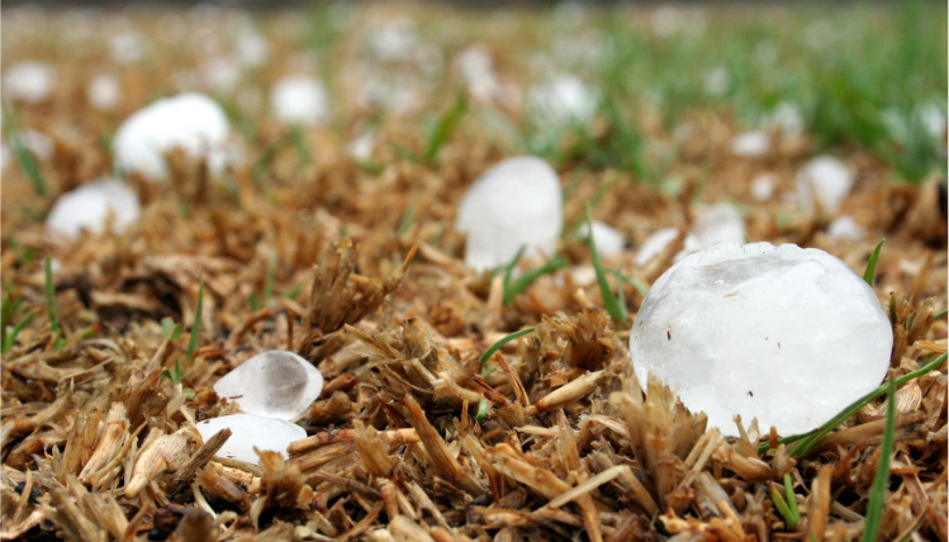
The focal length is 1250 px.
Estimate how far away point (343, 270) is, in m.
0.243
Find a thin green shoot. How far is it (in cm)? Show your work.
Pixel: (603, 283)
Edges: (587, 208), (622, 324)
Size in the image = sqrt((622 - 587)^2 + (324 - 208)^2) = 121 px
Real size ≈ 2.4 cm
Depth = focal length * real size / size in the image = 1250 * 2.4 / 121 = 24.8 cm
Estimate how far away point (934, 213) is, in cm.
31.3
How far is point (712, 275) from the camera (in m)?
0.203
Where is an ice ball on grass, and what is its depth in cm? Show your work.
Pixel: (762, 334)
Edges: (632, 327), (891, 345)
Size in the image = sqrt((891 - 632)^2 + (345 - 327)^2) = 260 px
Real size ≈ 4.1 cm
Depth = focal length * real size / size in the image = 1250 * 4.1 / 260 = 19.7 cm
